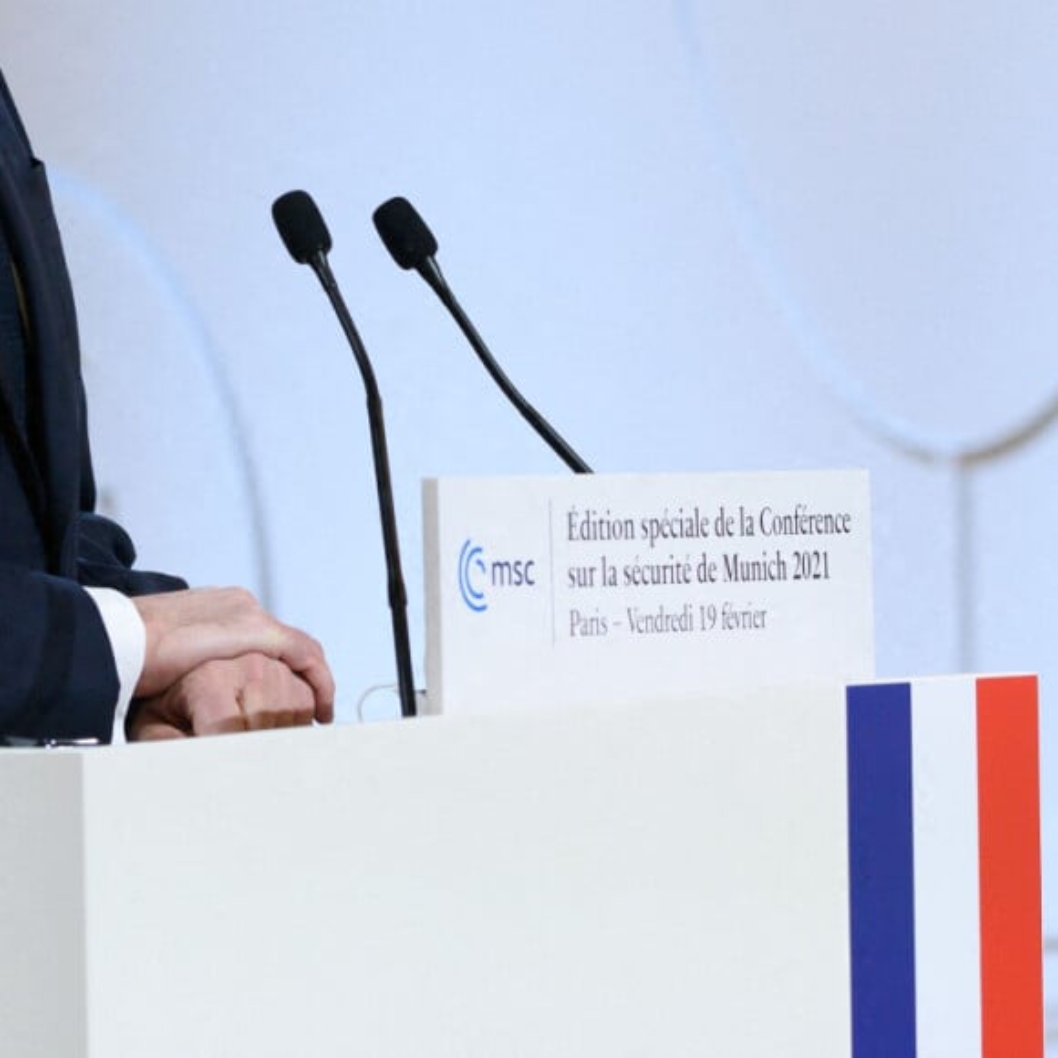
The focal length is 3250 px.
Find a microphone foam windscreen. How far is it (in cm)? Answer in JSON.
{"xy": [300, 227], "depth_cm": 227.2}
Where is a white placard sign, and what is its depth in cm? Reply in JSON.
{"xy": [643, 584], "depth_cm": 189.2}
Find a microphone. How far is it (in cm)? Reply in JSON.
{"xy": [312, 254], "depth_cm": 227.4}
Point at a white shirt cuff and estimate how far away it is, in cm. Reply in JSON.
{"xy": [123, 646], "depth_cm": 191.2}
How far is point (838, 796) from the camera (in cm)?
191.3
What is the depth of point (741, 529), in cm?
193.5
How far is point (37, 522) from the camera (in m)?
2.195
